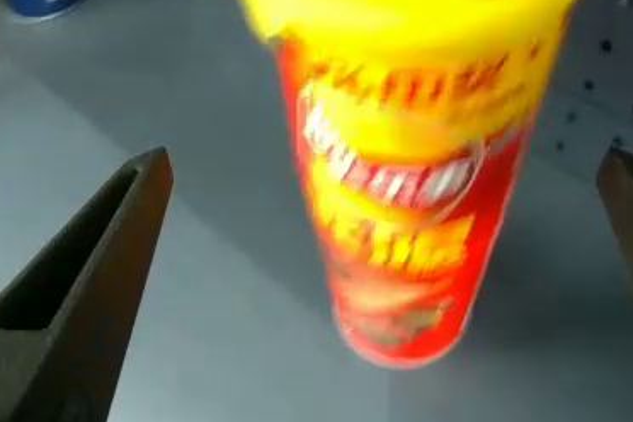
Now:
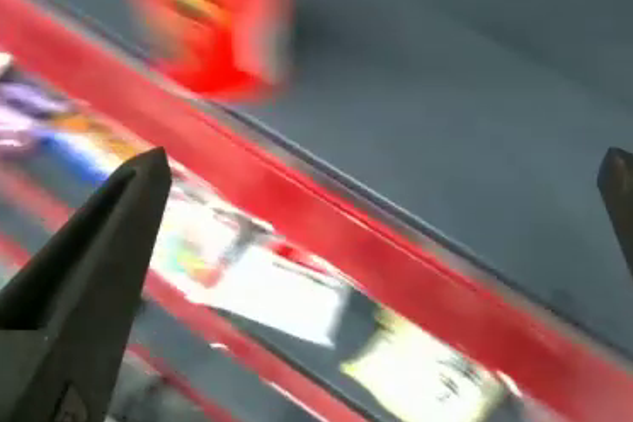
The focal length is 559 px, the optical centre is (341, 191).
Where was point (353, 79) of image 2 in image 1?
out of view
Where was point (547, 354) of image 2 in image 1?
out of view
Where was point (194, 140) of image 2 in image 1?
out of view
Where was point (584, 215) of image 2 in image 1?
out of view
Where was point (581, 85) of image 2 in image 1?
out of view
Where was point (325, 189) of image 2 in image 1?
out of view
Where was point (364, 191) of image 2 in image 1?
out of view
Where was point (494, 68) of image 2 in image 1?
out of view
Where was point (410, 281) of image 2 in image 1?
out of view
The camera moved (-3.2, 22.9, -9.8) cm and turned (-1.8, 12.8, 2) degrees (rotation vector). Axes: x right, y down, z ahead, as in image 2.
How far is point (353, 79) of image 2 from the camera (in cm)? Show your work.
Same point in image 1: out of view, so can't triangulate
Depth by eye ≈ 30.0 cm
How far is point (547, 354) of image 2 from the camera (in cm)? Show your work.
Same point in image 1: out of view, so can't triangulate
Depth by eye ≈ 23.9 cm
